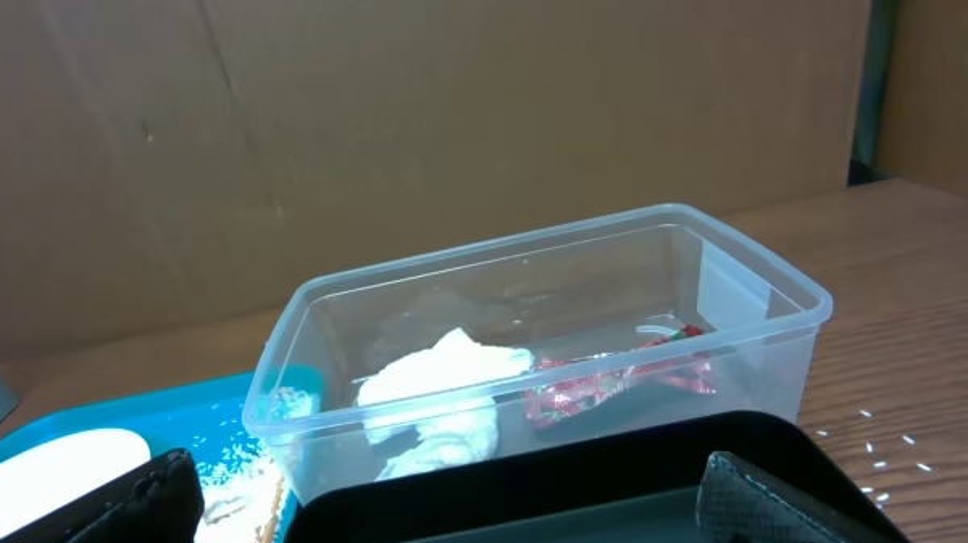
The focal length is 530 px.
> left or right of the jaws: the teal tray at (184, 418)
Left.
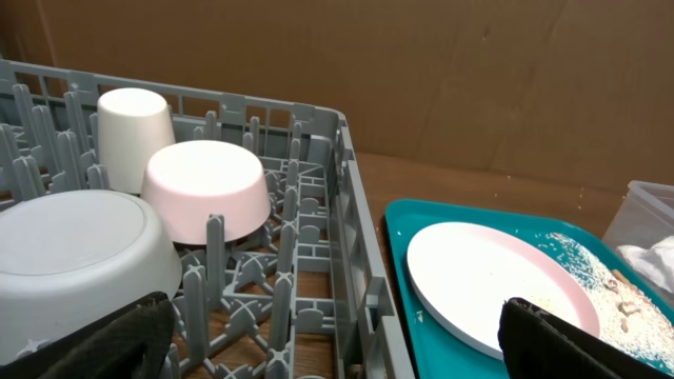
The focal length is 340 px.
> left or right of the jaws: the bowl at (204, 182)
Left.
